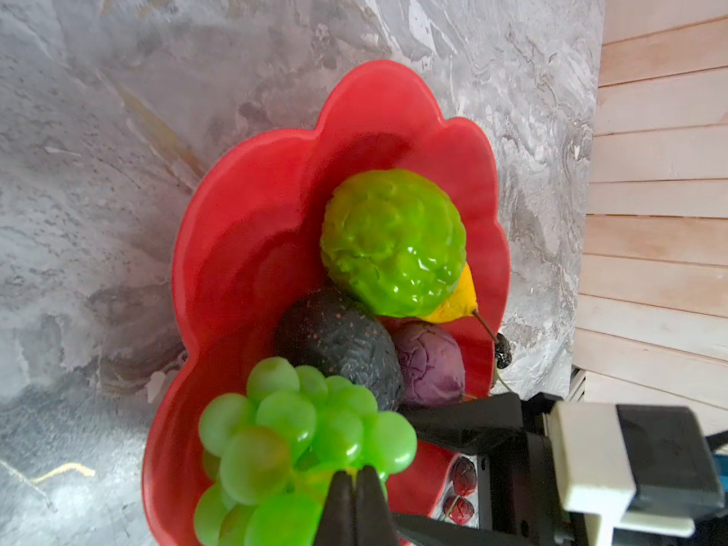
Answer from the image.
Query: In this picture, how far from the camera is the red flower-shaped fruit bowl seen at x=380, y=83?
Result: 0.163 meters
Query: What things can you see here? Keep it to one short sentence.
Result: I can see a bowl with green grapes and other fruit, some dark red berries, a grey marbled surface, wooden boards and part of a gripper.
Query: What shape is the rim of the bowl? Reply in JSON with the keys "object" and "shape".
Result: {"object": "bowl", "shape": "scalloped, like a flower"}
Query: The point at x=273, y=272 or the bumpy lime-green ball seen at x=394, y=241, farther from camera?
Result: the point at x=273, y=272
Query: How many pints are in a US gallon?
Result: Eight pints
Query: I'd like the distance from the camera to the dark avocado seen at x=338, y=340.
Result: 0.171 meters
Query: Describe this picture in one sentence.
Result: A gripper reaches over a red bowl of fruit that sits on a grey marbled surface beside pale wooden boards.
